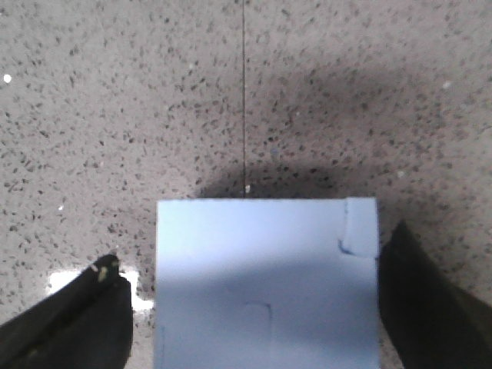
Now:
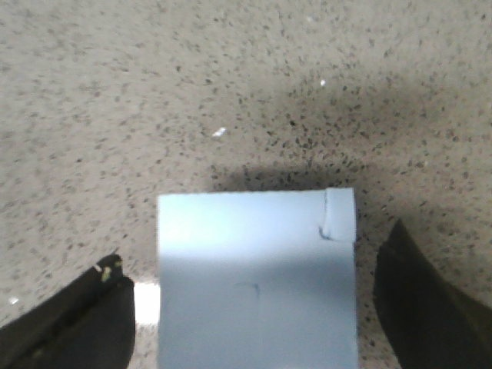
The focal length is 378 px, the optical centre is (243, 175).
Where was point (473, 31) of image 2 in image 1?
[155, 30]
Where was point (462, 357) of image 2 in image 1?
on the gripper
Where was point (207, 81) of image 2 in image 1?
out of view
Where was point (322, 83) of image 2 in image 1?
[4, 77]
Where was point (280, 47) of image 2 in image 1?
out of view
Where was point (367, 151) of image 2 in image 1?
[46, 150]
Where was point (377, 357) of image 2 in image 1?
hidden
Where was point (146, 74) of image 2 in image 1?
out of view
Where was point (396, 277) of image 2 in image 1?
on the gripper
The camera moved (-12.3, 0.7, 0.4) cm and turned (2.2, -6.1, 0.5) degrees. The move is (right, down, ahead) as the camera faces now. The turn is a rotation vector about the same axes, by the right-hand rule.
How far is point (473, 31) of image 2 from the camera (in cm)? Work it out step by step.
In image 1: (155, 30)
Lens distortion: small
Without the rotation = (155, 30) rotated by (-2.2, 6.1, -0.5) degrees = (196, 50)
Shift in x = 196 - 473 = -277 px
Pixels from centre = 196 - 243 = -47 px
Depth = (focal length * move right - pixels from centre * move ahead) / shift = (378 * (-12.3) - (-47) * 0.4) / (-277) = (-4649.4 - (-18.8)) / (-277) = -4630.6 / (-277) = 16.7 cm
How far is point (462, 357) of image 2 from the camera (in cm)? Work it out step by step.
In image 1: it moves with the camera, so can't triangulate
Depth by eye: about 7.2 cm
